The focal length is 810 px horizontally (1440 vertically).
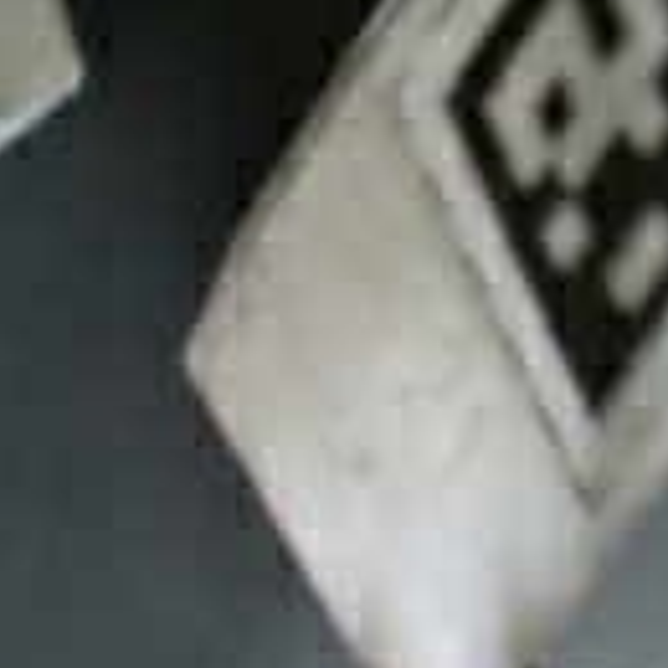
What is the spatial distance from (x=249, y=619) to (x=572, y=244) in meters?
0.048

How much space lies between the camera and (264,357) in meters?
0.064

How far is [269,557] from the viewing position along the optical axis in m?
0.093

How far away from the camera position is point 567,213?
61mm

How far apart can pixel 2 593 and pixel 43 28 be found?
3.7 centimetres

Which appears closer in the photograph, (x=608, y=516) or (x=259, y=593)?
(x=608, y=516)

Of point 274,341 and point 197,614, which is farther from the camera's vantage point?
point 197,614

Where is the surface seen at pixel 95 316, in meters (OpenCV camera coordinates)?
(-0.025, -0.001, 0.089)

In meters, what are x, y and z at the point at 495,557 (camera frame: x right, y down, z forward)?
(0.013, 0.010, 0.063)

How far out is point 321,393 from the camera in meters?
0.064

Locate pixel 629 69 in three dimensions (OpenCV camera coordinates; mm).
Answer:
(22, -11, 60)

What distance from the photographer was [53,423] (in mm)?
91

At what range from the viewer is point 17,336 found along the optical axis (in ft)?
0.293

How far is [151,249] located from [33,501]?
21 millimetres

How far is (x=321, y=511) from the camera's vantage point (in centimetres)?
6.5

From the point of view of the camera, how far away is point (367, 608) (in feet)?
0.207

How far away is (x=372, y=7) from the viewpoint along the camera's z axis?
0.084 metres

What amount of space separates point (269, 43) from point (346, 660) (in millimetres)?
40

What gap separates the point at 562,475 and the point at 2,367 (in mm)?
59

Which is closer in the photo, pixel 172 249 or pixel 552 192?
pixel 552 192

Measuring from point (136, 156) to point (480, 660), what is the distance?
0.047 meters
